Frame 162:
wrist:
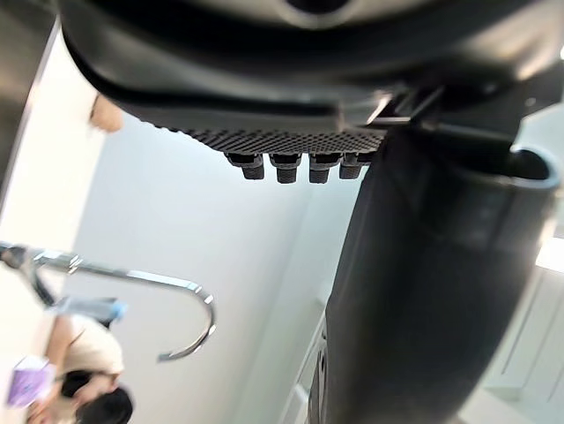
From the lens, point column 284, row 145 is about 0.079 metres away.
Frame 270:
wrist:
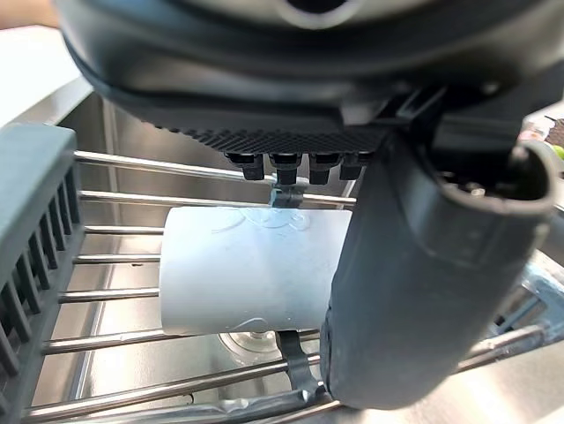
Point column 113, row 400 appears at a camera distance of 0.119 metres.
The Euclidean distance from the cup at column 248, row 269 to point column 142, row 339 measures 0.070 metres.
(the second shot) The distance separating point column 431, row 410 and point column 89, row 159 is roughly 0.226 metres.
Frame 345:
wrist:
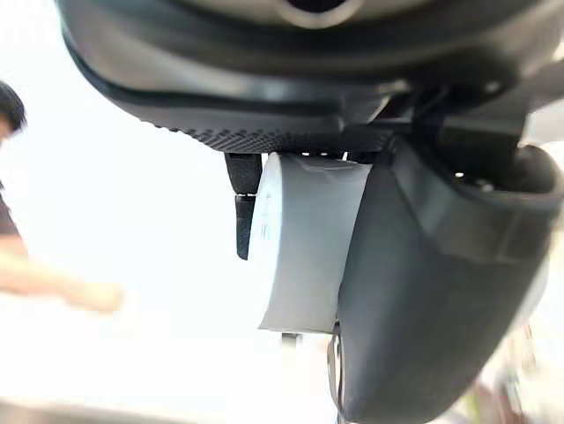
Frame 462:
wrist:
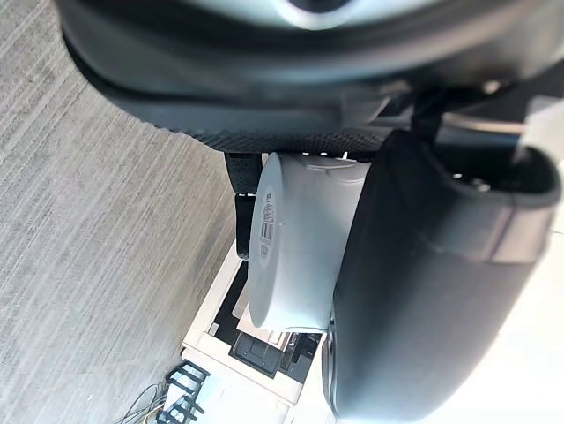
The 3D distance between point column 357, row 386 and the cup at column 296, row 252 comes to 0.038 metres.
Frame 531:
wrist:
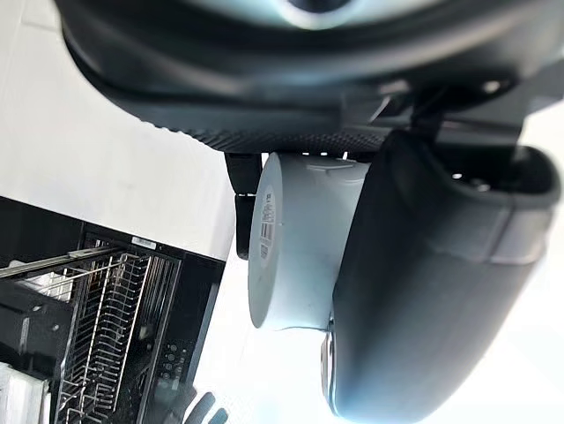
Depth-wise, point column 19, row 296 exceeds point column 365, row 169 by 0.268 metres.
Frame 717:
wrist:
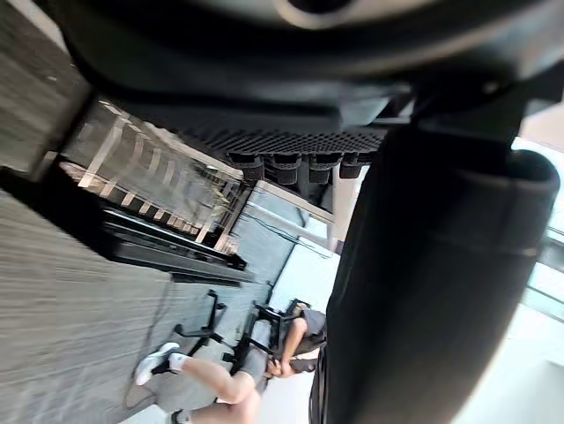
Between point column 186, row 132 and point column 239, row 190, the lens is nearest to point column 186, row 132.
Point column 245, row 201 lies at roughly 0.783 metres from the camera.
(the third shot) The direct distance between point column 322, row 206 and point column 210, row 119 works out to 0.037 metres.
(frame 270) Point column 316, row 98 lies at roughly 0.047 metres from the camera.
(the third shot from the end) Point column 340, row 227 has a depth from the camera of 0.080 metres.
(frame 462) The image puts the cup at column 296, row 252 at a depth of 0.080 metres.
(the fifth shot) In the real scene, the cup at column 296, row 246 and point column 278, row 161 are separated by 0.033 metres, point to point.
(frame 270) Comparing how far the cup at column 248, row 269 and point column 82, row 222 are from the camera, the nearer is the cup at column 248, row 269.
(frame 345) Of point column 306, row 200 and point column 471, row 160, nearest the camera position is point column 471, row 160.
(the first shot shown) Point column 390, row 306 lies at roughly 0.053 metres from the camera.
